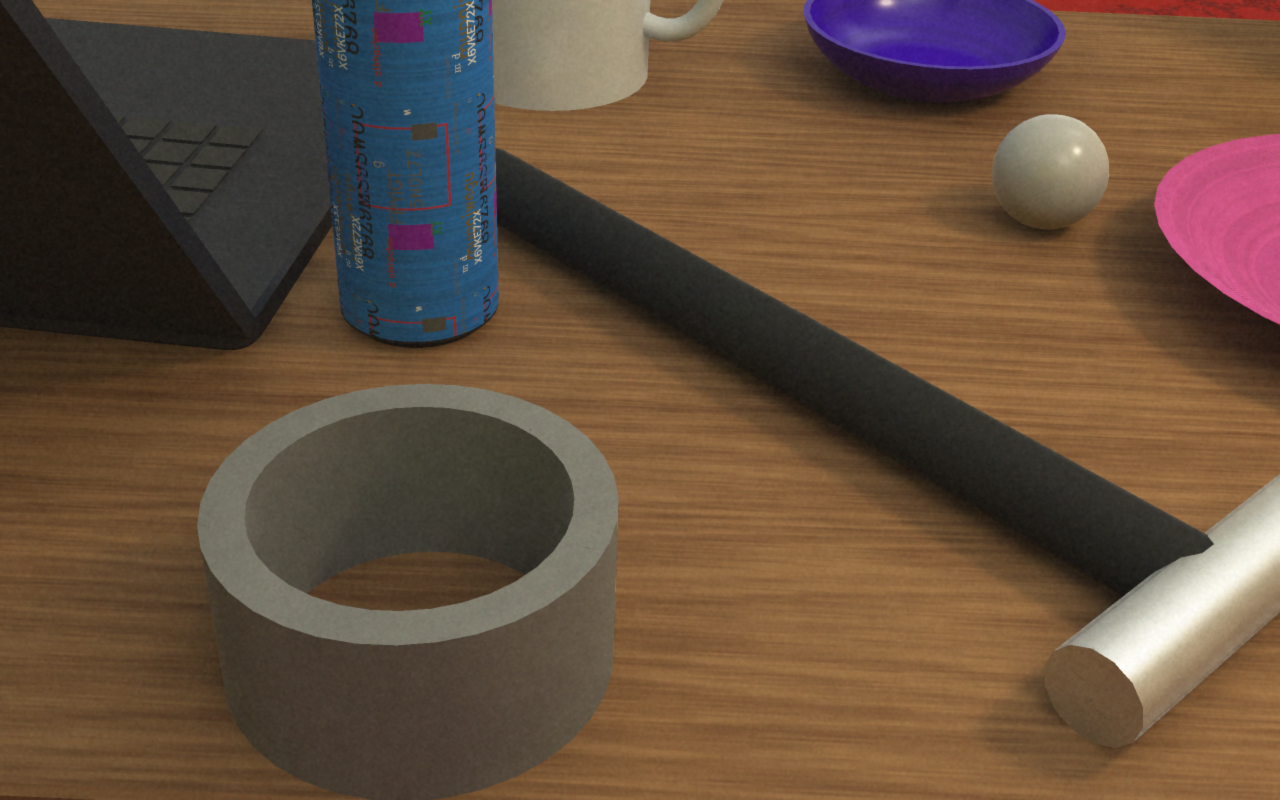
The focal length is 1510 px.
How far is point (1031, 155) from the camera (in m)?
0.552
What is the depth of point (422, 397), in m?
0.388
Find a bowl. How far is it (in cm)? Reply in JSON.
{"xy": [936, 44], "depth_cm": 72.0}
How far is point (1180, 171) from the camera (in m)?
0.570
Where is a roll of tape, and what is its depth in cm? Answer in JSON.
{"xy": [423, 667], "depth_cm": 31.8}
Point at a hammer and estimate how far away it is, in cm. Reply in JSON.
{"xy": [961, 455], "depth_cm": 42.2}
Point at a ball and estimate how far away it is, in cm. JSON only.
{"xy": [1050, 171], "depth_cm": 55.0}
